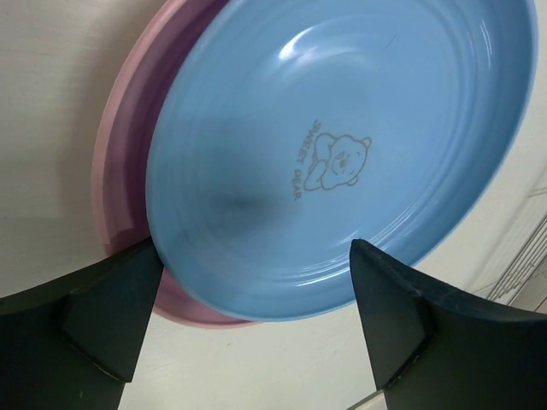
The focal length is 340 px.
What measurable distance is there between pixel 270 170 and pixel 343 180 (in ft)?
0.166

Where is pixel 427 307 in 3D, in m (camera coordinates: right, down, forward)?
(0.037, 0.023, 0.076)

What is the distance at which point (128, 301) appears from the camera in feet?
0.380

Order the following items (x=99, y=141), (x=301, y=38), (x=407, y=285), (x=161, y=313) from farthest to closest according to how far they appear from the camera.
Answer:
(x=161, y=313) > (x=301, y=38) > (x=99, y=141) > (x=407, y=285)

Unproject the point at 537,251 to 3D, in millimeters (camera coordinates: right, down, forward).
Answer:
(532, 85, 653)

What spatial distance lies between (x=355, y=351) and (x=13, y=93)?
1.363ft

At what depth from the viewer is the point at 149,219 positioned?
129 millimetres

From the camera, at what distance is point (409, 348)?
0.282 feet

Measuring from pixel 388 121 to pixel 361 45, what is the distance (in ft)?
0.162

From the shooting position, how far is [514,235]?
20.12 inches

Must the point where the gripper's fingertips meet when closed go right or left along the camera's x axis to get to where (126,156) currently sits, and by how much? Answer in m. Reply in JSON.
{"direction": "left", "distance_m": 0.046}

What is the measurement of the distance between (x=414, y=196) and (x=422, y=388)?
0.166 meters

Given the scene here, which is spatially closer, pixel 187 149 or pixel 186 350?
pixel 187 149

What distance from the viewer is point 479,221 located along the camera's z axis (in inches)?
15.53

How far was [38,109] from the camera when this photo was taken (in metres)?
0.110

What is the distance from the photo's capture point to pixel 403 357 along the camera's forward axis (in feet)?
0.295

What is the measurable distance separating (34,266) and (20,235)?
17mm

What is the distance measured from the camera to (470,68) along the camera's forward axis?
18.3cm

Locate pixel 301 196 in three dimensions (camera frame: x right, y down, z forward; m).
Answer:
(0.019, -0.006, 0.183)

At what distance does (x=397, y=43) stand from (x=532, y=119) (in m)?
0.252

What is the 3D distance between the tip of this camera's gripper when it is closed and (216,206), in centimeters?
2.6

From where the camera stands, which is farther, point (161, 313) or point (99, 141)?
point (161, 313)

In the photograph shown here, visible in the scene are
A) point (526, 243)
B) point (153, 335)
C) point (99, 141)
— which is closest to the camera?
point (99, 141)

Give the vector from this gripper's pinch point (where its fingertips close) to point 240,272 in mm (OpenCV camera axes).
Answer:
(-9, 19, 34)

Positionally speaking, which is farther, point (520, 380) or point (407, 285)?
point (407, 285)

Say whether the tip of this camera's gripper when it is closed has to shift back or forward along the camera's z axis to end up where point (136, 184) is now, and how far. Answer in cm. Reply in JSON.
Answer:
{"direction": "back", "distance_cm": 1.9}

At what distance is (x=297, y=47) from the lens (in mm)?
135
